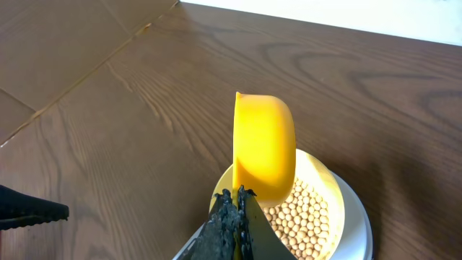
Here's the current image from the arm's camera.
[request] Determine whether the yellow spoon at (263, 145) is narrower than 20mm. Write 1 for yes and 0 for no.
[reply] 0
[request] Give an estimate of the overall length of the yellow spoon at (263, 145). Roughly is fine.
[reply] 0.06m
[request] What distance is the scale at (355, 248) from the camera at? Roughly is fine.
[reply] 0.20m
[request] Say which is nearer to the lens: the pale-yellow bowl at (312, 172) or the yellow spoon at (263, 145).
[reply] the yellow spoon
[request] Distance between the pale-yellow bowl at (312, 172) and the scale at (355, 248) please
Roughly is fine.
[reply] 0.07m
